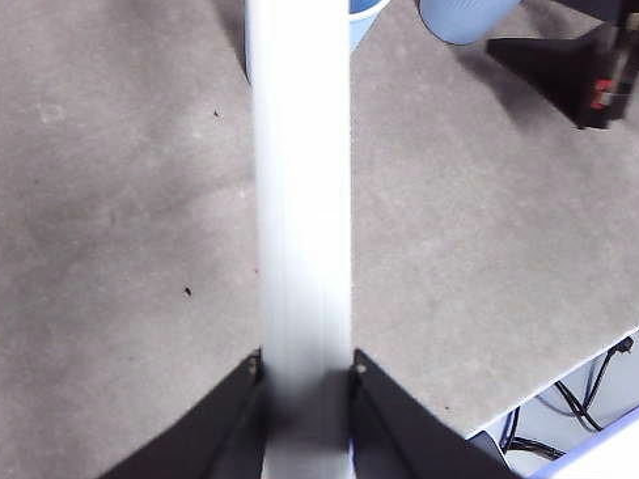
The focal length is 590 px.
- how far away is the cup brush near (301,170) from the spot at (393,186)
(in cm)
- 30.3cm
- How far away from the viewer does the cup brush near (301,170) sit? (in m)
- 0.109m
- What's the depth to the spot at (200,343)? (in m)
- 0.341m
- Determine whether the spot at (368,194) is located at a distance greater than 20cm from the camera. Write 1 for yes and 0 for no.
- 1
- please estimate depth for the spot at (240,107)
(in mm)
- 396mm
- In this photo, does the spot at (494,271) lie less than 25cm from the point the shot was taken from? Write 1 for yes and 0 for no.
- 0
